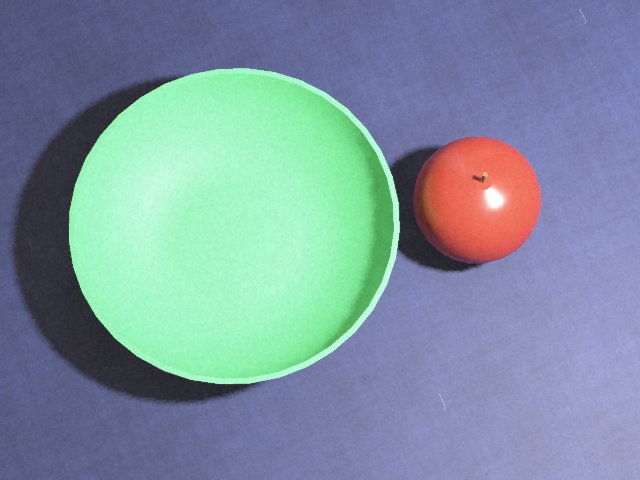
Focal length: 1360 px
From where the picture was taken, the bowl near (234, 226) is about 78 centimetres away.
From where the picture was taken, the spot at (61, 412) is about 75 centimetres away.
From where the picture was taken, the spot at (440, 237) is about 74 centimetres away.
